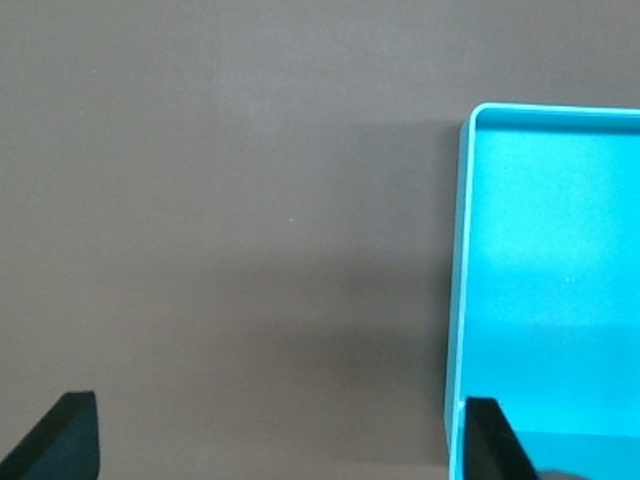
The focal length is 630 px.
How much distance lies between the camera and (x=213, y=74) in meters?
0.59

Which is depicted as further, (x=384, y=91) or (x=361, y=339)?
(x=361, y=339)

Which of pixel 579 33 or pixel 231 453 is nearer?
pixel 579 33

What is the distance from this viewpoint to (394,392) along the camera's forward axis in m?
0.62

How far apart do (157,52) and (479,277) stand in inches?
14.81

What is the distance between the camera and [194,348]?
629 mm

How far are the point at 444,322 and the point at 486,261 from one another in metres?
0.07

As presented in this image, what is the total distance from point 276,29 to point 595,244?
363 mm

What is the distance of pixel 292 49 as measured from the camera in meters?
0.58

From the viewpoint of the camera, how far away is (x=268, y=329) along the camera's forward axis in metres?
0.62

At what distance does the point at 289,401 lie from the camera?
631 millimetres

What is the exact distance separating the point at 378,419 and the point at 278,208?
23.0 centimetres

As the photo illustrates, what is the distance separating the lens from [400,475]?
2.087ft

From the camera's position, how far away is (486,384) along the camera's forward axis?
24.12 inches

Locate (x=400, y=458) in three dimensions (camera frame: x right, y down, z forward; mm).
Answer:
(80, 214, 633)

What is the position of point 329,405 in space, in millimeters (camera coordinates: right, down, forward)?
(10, 161, 629)

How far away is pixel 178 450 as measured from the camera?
2.123 feet

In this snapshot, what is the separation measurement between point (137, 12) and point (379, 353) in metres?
0.40

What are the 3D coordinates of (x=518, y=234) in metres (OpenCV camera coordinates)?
(0.187, -0.006, 0.589)

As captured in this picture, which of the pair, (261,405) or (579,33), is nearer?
(579,33)

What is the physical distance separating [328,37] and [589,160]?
0.27 meters
